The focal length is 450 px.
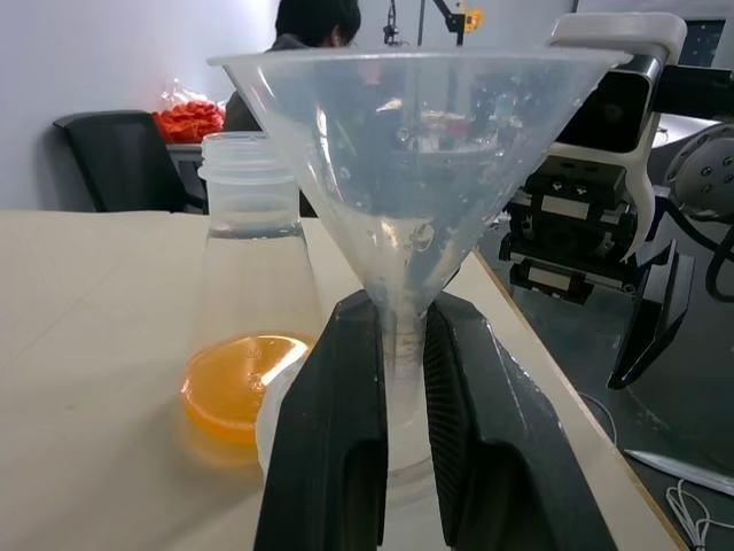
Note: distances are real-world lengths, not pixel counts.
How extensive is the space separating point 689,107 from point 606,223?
0.183 feet

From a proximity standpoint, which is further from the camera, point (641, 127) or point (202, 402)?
point (202, 402)

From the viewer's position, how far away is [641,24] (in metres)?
0.157

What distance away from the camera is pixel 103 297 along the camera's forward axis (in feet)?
1.279

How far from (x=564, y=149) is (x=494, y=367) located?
14.9cm

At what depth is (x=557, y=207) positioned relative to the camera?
8.16 inches

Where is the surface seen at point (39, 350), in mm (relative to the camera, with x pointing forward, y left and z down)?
(314, 230, 52)

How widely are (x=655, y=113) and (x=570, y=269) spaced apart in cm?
7.7

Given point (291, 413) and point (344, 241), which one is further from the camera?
point (344, 241)

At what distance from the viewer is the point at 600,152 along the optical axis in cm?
17.3

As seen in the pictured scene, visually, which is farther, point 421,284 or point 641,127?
point 641,127

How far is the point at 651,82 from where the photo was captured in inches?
5.73

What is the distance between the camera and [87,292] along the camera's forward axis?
1.301ft

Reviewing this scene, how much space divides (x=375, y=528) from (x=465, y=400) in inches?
0.93

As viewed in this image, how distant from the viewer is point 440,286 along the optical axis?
0.089 m

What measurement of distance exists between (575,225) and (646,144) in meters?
0.048

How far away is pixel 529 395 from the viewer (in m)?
0.064

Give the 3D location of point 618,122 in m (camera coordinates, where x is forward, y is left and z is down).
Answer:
(0.161, -0.091, -0.056)

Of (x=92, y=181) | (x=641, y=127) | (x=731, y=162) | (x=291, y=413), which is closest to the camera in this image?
(x=291, y=413)

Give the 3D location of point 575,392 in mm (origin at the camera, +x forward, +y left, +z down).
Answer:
(287, -133, 73)

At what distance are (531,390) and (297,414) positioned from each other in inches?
1.33

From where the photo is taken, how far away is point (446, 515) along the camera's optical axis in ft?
0.227

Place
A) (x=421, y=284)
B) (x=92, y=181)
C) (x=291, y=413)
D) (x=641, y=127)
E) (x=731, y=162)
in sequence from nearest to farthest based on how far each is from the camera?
(x=291, y=413), (x=421, y=284), (x=641, y=127), (x=731, y=162), (x=92, y=181)
